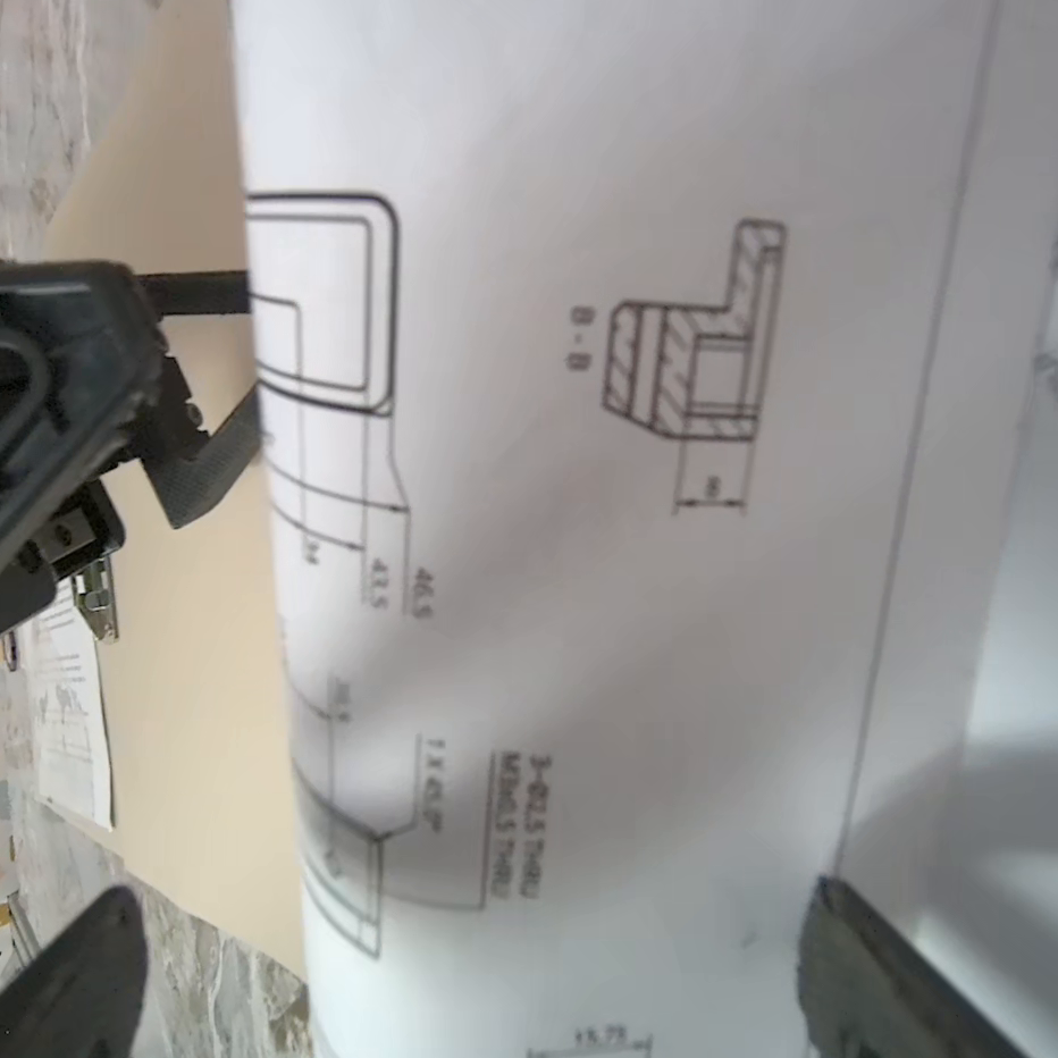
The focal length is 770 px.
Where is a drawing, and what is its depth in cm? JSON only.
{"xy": [683, 354], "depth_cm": 7.7}
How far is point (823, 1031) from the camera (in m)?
0.088
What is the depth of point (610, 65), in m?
0.068
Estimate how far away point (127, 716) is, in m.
0.364
